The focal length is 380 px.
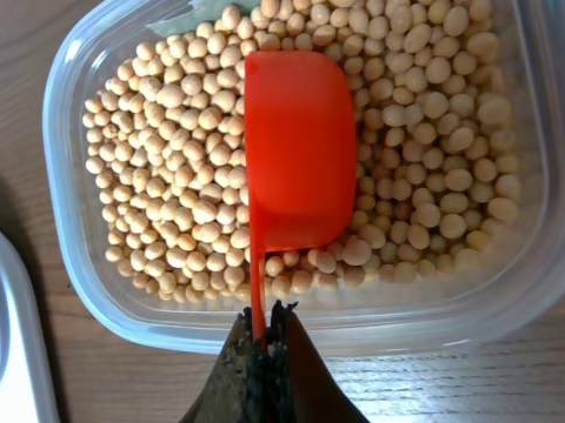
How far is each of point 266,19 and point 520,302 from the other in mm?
106

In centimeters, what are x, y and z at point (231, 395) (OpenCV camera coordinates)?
(-0.9, 3.1, 6.4)

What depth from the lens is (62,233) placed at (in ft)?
0.447

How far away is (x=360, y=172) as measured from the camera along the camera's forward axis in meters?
0.118

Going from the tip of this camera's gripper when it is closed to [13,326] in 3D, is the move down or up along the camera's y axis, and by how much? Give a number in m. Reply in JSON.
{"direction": "down", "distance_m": 0.041}

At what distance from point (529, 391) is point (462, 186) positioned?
0.095 m

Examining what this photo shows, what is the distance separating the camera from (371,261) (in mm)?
116

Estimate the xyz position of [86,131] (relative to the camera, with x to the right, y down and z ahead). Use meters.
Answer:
(-0.076, -0.031, 0.142)

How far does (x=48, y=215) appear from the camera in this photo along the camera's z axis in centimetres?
24.9

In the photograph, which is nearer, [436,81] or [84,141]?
[436,81]

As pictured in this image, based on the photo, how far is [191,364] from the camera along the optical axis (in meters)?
0.209

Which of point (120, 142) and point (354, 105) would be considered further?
point (120, 142)

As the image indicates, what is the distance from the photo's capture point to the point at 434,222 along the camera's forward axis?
0.110m

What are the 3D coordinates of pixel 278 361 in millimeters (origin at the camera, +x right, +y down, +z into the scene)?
(-1, 28, 72)

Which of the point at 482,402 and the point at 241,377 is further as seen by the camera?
the point at 482,402

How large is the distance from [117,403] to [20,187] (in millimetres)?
164

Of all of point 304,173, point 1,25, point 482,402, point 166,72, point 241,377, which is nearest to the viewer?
point 241,377

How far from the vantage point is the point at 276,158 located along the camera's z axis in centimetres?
9.8

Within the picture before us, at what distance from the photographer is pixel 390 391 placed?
0.167 metres

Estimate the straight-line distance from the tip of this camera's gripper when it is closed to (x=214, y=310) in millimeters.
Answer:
35

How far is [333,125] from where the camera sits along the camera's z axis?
0.101 meters

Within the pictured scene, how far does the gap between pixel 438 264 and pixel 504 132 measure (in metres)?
0.039

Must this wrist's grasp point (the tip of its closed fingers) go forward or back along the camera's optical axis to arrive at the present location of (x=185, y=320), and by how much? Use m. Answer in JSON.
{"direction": "forward", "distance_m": 0.030}

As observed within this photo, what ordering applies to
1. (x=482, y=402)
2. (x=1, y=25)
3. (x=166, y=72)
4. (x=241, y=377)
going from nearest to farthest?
(x=241, y=377), (x=166, y=72), (x=482, y=402), (x=1, y=25)

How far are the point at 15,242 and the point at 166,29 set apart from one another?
0.226m

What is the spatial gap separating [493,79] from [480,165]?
0.022m

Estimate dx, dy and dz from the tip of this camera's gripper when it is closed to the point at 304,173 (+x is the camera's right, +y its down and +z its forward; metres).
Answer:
(0.012, -0.044, 0.004)
